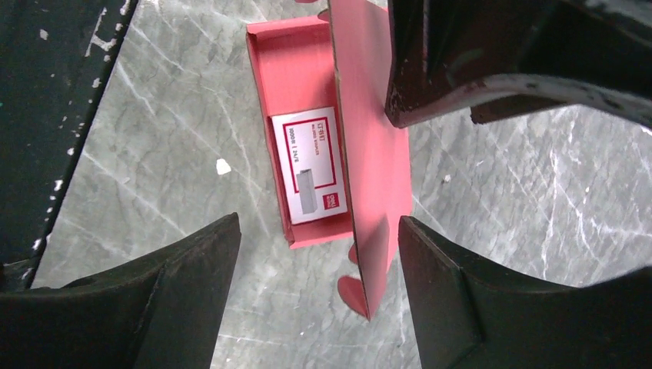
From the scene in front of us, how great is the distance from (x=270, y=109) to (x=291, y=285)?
12.5 cm

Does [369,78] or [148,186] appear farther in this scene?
[148,186]

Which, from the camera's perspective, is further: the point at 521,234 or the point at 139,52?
the point at 521,234

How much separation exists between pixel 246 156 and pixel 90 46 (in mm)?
98

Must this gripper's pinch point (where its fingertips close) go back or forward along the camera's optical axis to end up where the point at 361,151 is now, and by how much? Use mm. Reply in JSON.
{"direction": "back", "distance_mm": 25}

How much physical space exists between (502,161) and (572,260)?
0.456 feet

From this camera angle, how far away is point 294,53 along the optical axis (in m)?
0.197

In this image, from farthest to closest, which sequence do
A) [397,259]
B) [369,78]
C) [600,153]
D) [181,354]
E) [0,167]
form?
1. [600,153]
2. [397,259]
3. [0,167]
4. [369,78]
5. [181,354]

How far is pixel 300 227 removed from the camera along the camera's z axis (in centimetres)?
22.5

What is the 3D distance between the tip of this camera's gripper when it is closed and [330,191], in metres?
0.076

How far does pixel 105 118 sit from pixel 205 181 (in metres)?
0.063

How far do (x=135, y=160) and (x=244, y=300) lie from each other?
11.7 centimetres

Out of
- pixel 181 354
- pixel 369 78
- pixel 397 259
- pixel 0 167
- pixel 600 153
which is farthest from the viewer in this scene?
pixel 600 153

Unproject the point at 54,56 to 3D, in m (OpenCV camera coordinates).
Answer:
(-0.143, -0.065, 0.169)

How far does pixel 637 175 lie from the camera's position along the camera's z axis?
0.304 m

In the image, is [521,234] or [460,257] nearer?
[460,257]

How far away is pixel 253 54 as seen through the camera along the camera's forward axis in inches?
7.50

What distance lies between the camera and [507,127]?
0.253 metres

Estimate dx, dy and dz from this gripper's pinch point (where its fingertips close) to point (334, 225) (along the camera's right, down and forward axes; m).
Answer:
(0.007, 0.010, 0.075)

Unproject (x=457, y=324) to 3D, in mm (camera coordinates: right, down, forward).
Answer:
(31, 35, 81)

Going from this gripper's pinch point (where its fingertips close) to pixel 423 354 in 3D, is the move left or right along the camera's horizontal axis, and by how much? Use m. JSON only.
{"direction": "right", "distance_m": 0.037}

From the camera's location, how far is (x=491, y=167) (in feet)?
0.849

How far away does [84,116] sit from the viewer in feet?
0.590

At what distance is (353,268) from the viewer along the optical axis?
0.251 meters

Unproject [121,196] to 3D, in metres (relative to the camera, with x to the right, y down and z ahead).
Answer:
(-0.125, 0.008, 0.196)

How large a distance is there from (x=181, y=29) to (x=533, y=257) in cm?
32.5

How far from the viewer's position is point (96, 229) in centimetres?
19.7
